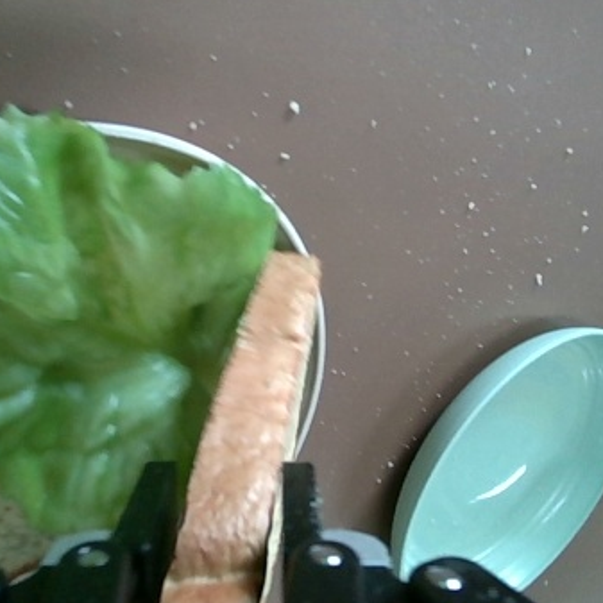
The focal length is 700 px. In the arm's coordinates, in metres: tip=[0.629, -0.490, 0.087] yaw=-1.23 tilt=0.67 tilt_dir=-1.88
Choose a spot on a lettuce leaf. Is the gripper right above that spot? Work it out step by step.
Lettuce leaf: pixel (34, 353)
Going straight down, the gripper lands at: (197, 460)
Offset right in the image ≈ -0.029 m
Offset up in the image ≈ 0.031 m
Image right, in the arm's axes = (cos(yaw), sin(yaw)) = (cos(-1.23), sin(-1.23)) = (0.334, -0.942)
Image up, in the arm's axes = (-sin(yaw), cos(yaw)) = (0.942, 0.334)
Move = offset right × image right + offset up × image up = -0.029 × (0.334, -0.942) + 0.031 × (0.942, 0.334) = (0.020, 0.038) m
Target = tip + move = (0.629, -0.490) + (0.020, 0.038) = (0.649, -0.452) m
Length of the move = √(0.020² + 0.038²) = 0.043 m
Lined up (within 0.02 m)? 0.043 ≥ 0.02, so no
